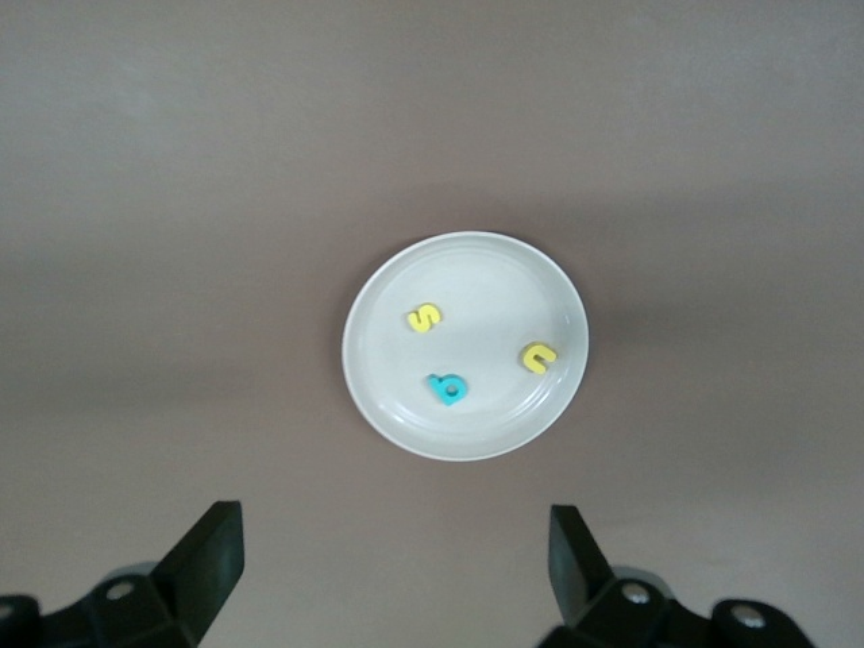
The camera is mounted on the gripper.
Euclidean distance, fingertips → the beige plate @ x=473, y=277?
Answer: ~0.277 m
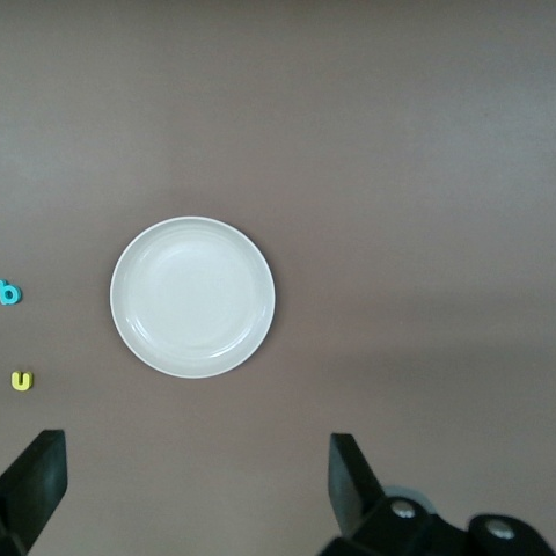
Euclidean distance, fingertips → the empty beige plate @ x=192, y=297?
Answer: ~0.399 m
